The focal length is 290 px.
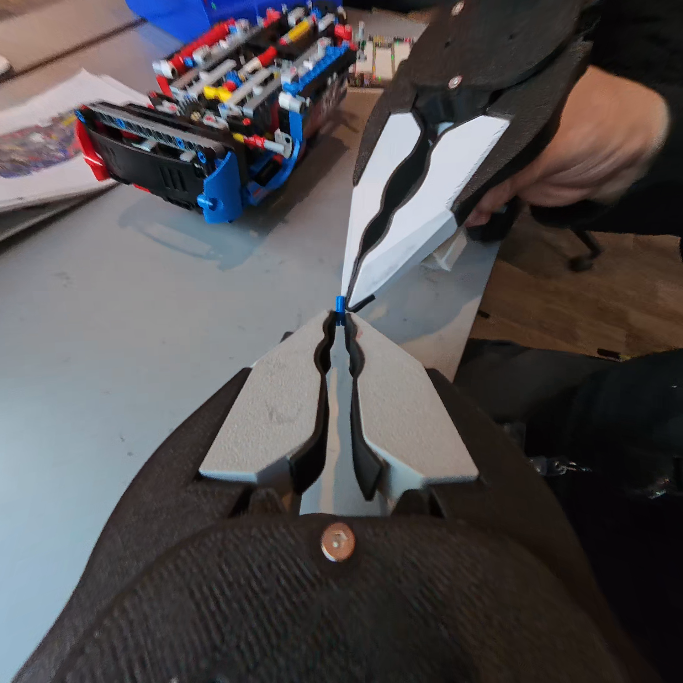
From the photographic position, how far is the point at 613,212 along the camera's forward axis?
19.1 centimetres

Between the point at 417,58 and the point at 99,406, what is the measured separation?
25.7 centimetres

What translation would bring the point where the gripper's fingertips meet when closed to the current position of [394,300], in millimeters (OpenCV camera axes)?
(38, -15, 53)

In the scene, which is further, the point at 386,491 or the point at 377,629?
the point at 386,491

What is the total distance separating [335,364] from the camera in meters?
0.182

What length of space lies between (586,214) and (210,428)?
0.254 meters

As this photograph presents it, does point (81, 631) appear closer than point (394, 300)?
Yes

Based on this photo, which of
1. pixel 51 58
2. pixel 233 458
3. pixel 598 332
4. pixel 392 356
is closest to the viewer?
pixel 233 458

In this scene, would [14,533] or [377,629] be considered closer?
[377,629]

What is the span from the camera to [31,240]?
0.226m

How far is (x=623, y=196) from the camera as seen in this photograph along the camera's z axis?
0.569ft

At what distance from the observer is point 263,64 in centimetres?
23.0

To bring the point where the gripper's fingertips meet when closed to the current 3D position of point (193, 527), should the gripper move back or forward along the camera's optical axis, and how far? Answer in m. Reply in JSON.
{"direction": "back", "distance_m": 0.097}

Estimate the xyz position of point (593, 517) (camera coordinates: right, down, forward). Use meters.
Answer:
(0.137, 0.095, 0.155)

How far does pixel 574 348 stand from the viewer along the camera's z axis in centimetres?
95.3

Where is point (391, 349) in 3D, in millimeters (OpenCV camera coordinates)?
(18, 3, 104)

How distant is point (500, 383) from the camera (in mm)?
264

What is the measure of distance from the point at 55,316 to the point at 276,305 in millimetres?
149

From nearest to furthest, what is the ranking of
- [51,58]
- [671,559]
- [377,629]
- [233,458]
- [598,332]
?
[377,629], [233,458], [671,559], [51,58], [598,332]

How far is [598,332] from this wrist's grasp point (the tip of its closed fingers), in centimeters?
120.8

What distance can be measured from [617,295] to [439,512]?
4.636 ft

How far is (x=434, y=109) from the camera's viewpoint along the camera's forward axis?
5.65 inches

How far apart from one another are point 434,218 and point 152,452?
0.187 m

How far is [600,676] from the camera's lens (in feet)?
0.122

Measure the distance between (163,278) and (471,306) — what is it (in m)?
0.226

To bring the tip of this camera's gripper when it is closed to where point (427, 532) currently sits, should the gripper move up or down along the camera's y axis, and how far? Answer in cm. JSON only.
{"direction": "down", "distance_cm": 4.9}

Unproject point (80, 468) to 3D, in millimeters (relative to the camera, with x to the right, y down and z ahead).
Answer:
(-139, 67, 152)
